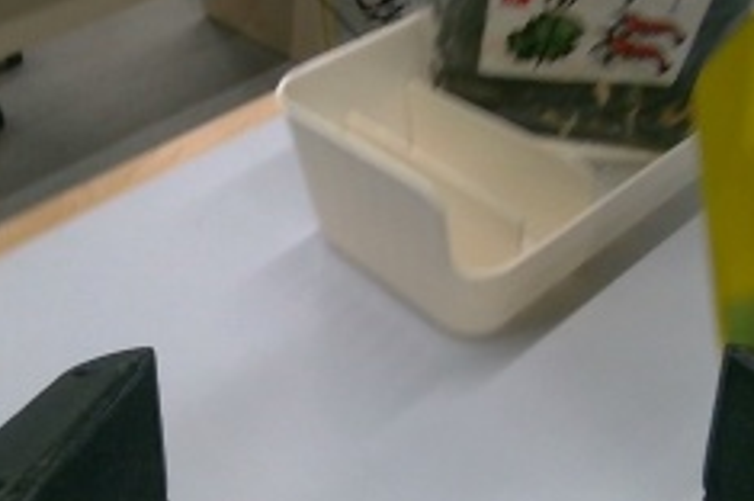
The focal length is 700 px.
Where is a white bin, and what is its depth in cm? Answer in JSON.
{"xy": [470, 207], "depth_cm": 31.9}
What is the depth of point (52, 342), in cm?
36.2
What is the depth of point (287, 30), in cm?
177.9
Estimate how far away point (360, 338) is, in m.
0.35
